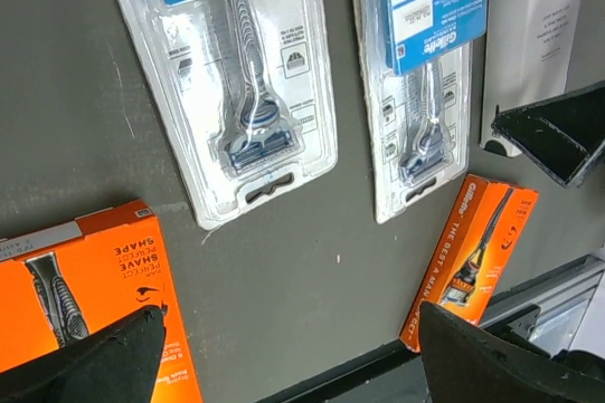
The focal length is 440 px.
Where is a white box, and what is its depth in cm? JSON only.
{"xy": [532, 21], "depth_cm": 29.0}
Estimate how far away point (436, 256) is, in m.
0.410
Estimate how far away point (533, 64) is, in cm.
31.0
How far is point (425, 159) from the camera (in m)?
0.325
